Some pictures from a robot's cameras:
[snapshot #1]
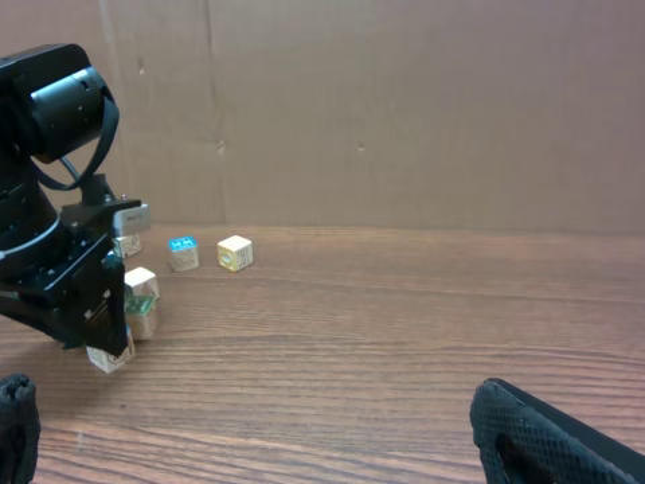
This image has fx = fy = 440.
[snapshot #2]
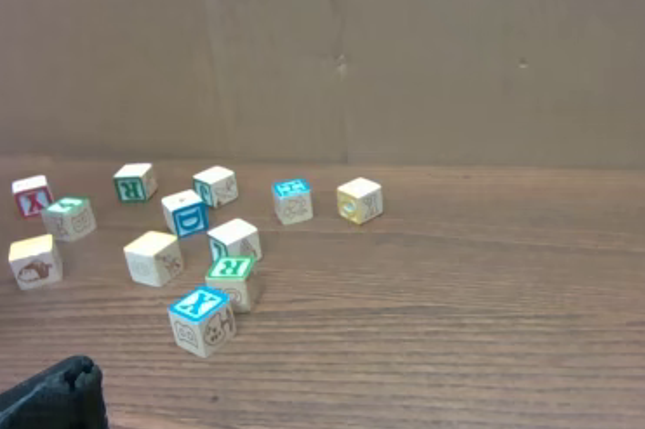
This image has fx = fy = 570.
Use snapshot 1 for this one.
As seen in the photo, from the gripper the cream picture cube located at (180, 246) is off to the left.
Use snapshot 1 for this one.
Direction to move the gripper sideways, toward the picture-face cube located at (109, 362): left.
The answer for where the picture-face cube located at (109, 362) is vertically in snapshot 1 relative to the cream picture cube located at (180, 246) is down.
